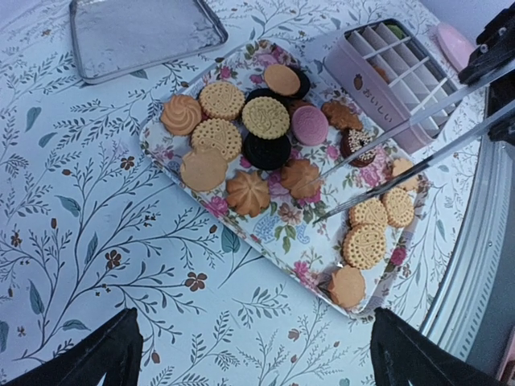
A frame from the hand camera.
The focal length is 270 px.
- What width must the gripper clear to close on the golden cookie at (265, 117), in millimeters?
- ~47 mm
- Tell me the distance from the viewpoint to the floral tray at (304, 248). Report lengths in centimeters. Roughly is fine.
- ~26 cm
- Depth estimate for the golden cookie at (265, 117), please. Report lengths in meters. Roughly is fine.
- ~0.26 m
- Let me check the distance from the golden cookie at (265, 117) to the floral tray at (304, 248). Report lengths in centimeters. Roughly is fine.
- ~13 cm
